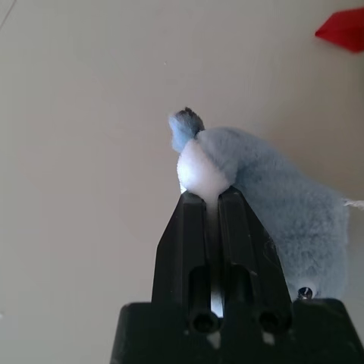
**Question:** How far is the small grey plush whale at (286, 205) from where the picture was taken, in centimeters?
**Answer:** 12.5 cm from the camera.

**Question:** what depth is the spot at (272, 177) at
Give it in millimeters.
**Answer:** Close to 128 mm.

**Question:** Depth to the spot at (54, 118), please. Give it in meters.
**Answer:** 0.283 m, roughly.

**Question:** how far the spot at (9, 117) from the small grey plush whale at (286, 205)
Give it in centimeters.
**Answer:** approx 30.2 cm

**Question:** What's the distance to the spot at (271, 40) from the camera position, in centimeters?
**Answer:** It's roughly 20.6 cm from the lens.

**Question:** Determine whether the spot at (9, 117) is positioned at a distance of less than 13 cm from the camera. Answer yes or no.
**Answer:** No.

